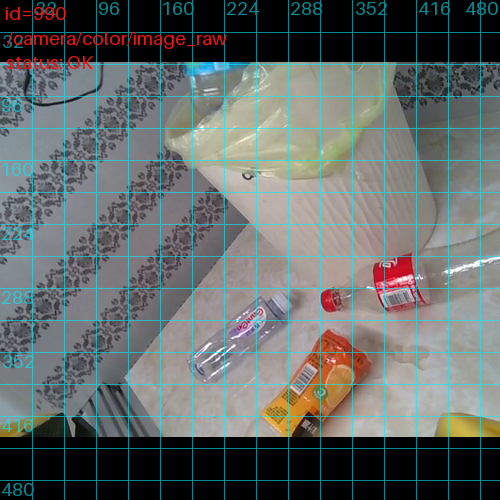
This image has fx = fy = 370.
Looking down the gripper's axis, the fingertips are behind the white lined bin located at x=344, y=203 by 13.7 inches.
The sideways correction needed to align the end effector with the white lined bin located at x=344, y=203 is 4.2 inches to the right.
